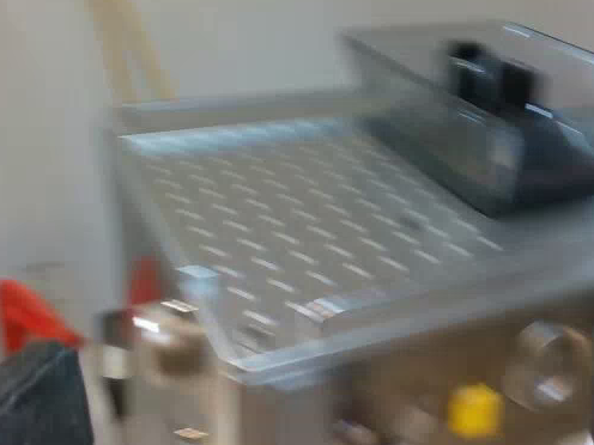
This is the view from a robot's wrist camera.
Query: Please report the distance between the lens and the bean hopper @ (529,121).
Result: 35.3 cm.
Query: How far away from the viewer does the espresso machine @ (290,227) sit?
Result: 34.5 cm.
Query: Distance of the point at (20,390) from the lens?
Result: 10.1 cm.
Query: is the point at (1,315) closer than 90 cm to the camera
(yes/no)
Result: Yes.
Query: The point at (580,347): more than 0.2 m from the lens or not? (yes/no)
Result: Yes.
